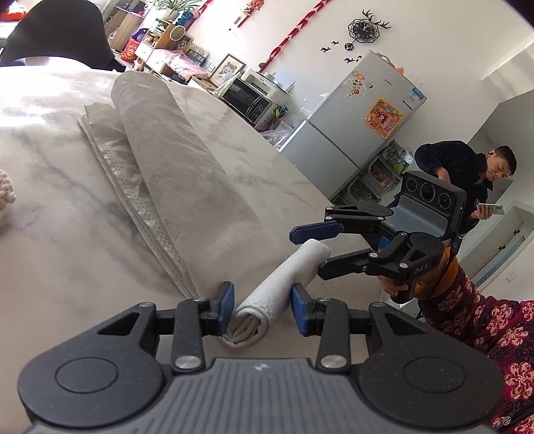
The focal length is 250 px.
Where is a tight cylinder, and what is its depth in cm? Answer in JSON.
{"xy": [267, 300], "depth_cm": 13.8}
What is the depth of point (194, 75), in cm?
222.4
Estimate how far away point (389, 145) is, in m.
1.730
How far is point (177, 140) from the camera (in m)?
0.198
